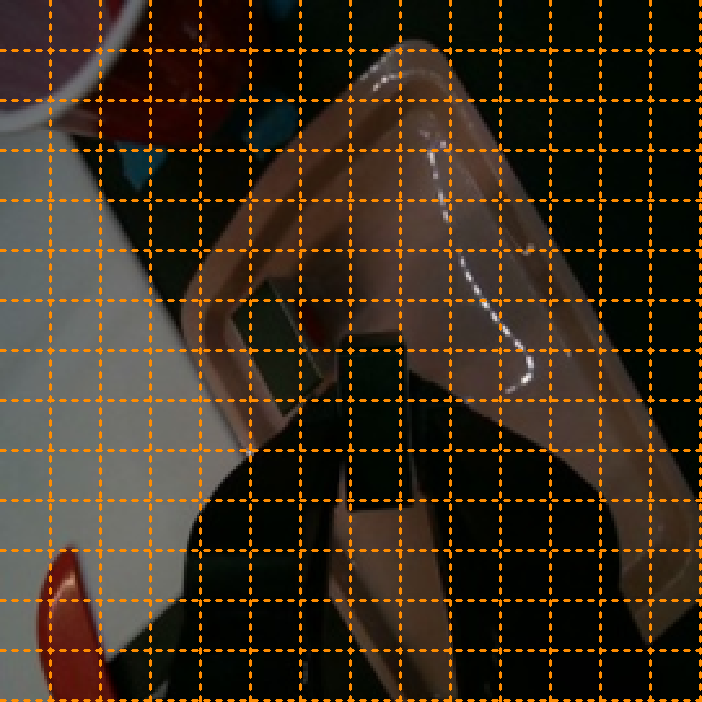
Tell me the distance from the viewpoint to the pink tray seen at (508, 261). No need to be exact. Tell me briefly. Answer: 182 millimetres from the camera.
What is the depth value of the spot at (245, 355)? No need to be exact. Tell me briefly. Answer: Approximately 204 millimetres.
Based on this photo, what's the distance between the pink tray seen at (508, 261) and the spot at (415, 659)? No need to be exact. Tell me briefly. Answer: Just about 146 millimetres.
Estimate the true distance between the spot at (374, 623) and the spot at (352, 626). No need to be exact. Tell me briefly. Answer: Around 11 millimetres.
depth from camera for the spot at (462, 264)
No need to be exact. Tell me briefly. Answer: Looks like 185 millimetres.
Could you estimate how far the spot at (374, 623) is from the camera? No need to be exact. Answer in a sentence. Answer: Its depth is about 203 millimetres.
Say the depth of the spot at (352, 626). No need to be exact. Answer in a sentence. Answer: It's 200 millimetres away.
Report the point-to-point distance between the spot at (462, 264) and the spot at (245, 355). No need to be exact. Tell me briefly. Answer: ~104 millimetres
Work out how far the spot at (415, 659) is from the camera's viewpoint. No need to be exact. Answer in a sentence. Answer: The spot at (415, 659) sits about 205 millimetres away.
